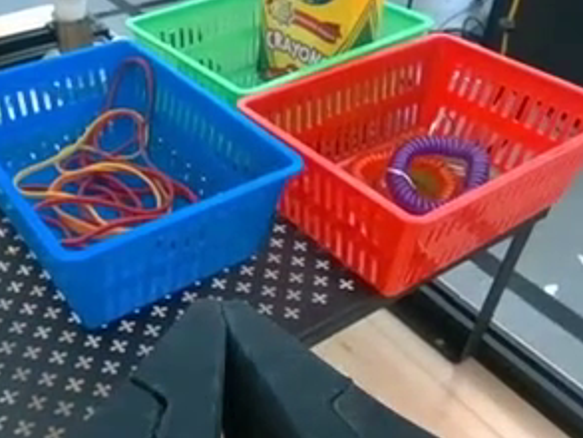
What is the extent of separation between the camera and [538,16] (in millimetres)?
2383

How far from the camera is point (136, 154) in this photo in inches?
13.63

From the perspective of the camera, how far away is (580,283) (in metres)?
1.803

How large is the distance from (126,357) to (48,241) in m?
0.064

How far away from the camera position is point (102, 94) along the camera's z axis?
1.151ft

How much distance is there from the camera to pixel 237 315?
9.7 centimetres

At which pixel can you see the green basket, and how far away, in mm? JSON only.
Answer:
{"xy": [223, 42], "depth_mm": 426}

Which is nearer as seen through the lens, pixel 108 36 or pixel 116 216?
pixel 116 216

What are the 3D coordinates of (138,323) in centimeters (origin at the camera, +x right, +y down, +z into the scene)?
(-6.5, 4.4, 26.7)

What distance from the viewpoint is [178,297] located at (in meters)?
0.283

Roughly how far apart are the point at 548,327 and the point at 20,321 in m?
1.590

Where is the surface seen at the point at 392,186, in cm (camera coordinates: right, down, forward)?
(4.7, -1.6, 32.7)

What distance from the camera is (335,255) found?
0.306 m

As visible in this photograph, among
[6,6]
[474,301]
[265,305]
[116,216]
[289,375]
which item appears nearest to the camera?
[289,375]

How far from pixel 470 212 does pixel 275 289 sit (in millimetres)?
87

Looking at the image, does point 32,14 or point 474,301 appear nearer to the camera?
point 474,301

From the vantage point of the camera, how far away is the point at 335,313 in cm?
28.7

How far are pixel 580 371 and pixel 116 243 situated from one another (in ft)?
5.096
